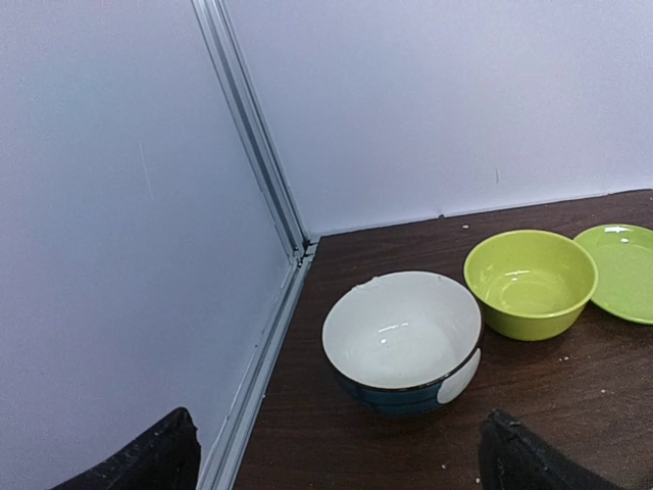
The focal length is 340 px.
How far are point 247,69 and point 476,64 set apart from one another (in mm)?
303

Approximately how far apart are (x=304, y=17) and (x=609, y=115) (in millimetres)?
438

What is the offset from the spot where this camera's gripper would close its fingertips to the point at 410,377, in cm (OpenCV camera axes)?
(5.5, 3.8, 14.8)

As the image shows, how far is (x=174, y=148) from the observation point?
0.305m

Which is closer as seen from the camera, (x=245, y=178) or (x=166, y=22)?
(x=166, y=22)

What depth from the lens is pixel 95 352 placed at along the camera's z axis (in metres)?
0.192

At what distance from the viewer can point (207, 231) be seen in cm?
34.5

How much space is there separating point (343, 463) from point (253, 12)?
50.6 centimetres

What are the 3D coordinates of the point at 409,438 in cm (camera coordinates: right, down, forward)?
(5.2, 12.8, 21.4)

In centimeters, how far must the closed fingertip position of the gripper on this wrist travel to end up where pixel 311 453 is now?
16.1

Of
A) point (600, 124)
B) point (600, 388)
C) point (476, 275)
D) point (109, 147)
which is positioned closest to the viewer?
point (600, 388)

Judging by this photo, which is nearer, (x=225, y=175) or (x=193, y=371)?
(x=193, y=371)

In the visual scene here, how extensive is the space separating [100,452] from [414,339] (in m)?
0.253

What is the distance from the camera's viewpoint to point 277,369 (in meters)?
0.306

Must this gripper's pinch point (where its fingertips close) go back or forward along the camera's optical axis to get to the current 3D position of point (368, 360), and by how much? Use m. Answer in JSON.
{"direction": "forward", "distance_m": 0.163}

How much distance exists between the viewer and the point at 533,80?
1.169 feet

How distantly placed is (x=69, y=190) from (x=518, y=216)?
47.5 cm

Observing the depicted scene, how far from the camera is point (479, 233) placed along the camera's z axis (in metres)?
0.398

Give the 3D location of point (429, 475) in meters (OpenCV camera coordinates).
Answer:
(0.061, 0.143, 0.187)

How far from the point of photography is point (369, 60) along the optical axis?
388 mm

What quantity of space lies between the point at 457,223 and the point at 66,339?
1.424ft

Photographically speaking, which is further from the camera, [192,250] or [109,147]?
[192,250]

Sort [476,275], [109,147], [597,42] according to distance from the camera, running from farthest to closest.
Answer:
1. [597,42]
2. [476,275]
3. [109,147]

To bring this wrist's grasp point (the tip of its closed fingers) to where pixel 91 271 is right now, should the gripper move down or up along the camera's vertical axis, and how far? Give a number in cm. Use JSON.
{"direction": "up", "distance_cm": 4.2}

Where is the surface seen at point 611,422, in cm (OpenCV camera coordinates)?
(19.0, 11.4, 16.4)

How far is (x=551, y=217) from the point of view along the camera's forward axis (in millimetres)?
378

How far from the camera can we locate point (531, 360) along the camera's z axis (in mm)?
232
